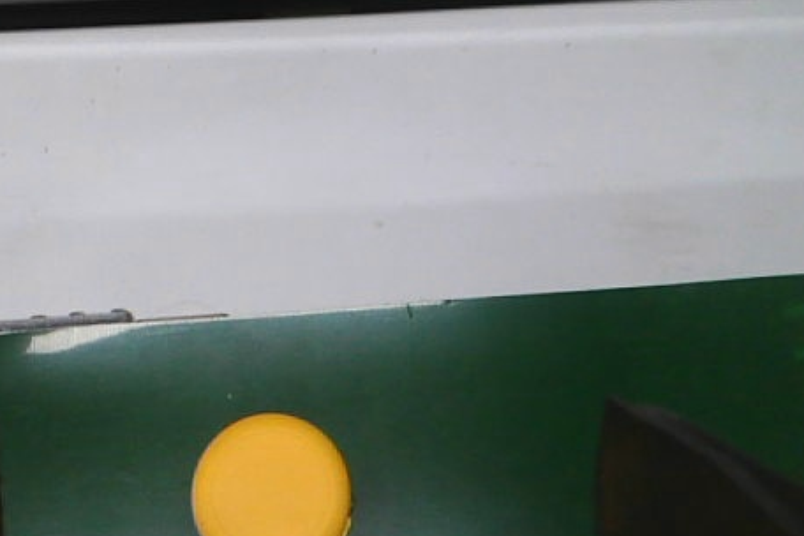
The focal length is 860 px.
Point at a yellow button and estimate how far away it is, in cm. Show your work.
Pixel: (272, 498)
Endpoints: (193, 495), (349, 495)
Span in pixels = 349 − 193 = 156 px
True span ≈ 3.6 cm
Depth = focal length × true span ÷ span in pixels = 860 × 3.6 ÷ 156 = 19.8 cm
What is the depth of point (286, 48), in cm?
43.1
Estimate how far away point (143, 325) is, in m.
0.298
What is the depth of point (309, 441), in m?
0.201
